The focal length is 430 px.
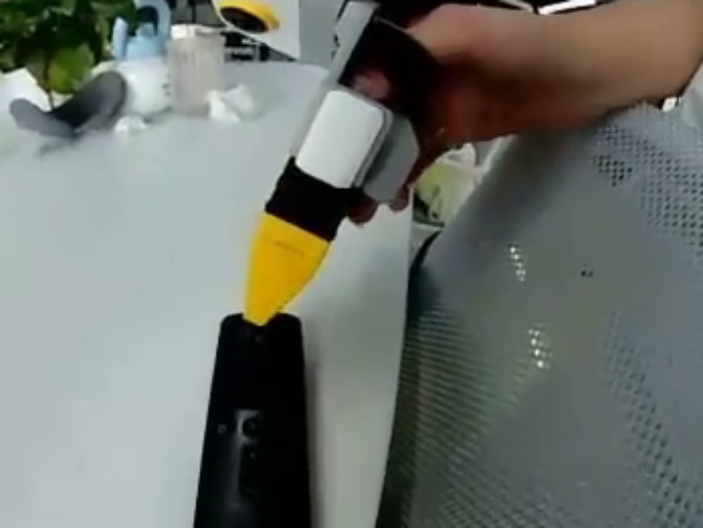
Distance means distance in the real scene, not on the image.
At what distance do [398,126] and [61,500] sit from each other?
17.8 centimetres

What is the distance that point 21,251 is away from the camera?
24.3 cm

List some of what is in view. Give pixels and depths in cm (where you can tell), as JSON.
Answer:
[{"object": "long black remote control", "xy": [245, 476], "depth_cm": 11.3}, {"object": "grey mesh chair", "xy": [619, 456]}, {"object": "potted plant", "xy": [41, 23]}]

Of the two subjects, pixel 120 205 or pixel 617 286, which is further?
pixel 120 205

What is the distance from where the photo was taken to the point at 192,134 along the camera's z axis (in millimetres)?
484

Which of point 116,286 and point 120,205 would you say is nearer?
point 116,286

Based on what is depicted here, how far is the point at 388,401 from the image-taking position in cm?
17.2

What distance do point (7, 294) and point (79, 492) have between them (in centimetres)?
16.1

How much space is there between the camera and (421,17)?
0.15 m

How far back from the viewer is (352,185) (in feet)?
0.47

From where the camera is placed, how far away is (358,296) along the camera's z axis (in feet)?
0.76

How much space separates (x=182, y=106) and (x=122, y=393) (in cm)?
51.4

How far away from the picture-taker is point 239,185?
0.35 meters

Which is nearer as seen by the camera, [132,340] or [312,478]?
[312,478]

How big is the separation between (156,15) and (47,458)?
2.167 feet

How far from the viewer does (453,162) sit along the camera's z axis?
3.336 ft

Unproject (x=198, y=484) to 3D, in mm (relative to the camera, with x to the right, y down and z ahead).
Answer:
(-48, 70, 117)

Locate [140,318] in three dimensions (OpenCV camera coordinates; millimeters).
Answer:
(-107, 25, 197)
